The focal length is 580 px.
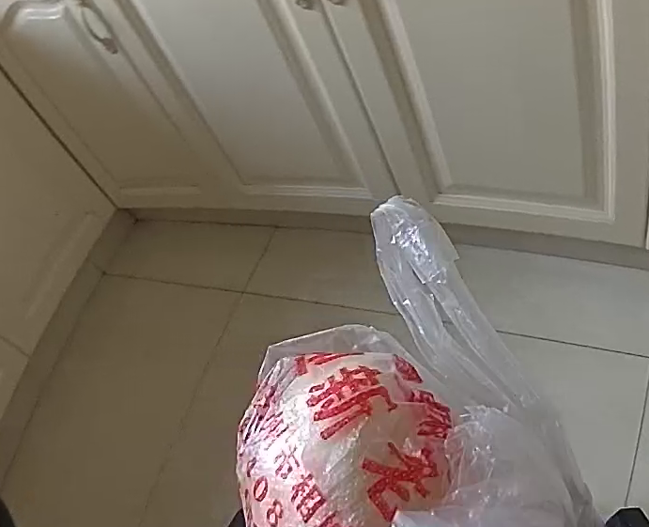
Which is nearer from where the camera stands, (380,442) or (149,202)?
(380,442)

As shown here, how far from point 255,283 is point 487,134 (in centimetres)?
55.8

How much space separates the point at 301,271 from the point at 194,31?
49.5cm

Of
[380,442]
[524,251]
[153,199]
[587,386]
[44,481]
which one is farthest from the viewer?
[153,199]

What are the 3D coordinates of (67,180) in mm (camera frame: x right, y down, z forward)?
(-590, -205, 1228)

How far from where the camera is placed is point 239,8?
0.728 meters

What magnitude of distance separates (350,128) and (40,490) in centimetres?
93.4

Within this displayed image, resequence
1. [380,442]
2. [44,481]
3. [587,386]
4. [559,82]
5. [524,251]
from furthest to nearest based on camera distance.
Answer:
[44,481] > [524,251] > [587,386] > [559,82] > [380,442]

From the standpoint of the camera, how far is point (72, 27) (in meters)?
0.866

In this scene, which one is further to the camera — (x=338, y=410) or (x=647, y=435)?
(x=647, y=435)

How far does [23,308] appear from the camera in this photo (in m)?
1.159

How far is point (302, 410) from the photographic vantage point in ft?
0.299

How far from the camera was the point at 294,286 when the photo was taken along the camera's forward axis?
1084mm

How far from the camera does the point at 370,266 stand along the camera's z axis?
3.388 ft

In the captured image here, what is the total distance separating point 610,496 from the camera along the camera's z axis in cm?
66.2

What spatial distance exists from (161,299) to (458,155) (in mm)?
711

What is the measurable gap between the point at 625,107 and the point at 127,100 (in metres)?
0.817

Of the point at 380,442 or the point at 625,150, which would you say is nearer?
the point at 380,442

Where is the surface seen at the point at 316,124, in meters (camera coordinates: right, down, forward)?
(-0.016, -0.213, 0.871)

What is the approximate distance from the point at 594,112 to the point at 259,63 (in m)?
0.459

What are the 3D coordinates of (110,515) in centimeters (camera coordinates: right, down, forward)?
(-41.4, 43.7, 94.6)

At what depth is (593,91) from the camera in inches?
23.99

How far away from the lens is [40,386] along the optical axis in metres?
1.210
